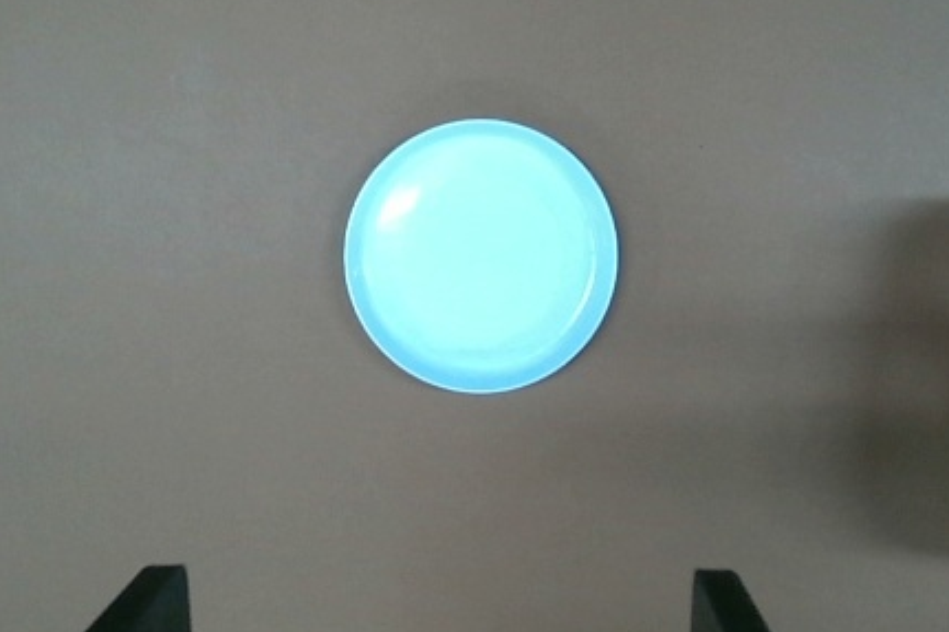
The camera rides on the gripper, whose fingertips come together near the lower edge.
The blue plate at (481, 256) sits 43.9 cm from the gripper's fingertips.
